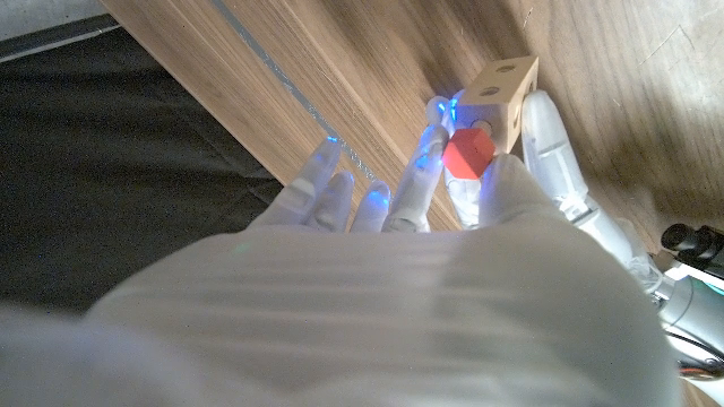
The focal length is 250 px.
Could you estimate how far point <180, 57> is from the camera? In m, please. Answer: 0.457 m.
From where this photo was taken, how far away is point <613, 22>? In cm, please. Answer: 19.0 cm.
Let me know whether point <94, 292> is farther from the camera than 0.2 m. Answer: Yes.
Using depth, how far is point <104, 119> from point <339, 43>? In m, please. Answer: 0.457 m.
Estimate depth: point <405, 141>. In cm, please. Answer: 35.3 cm.
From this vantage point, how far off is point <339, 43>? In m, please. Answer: 0.301 m.
